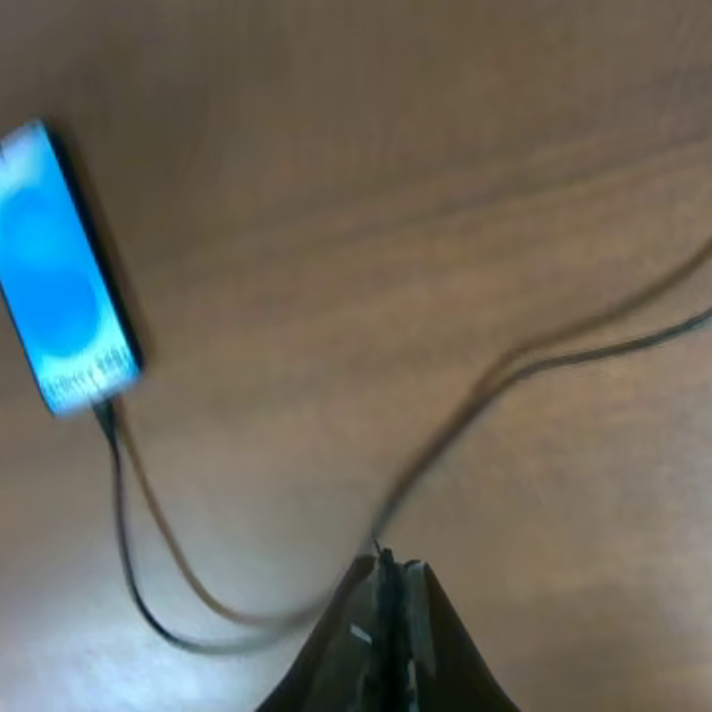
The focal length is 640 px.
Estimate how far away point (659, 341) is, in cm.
29.5
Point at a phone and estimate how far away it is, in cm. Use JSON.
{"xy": [22, 194], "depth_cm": 38.1}
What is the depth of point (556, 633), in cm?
31.9
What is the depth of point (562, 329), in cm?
30.7
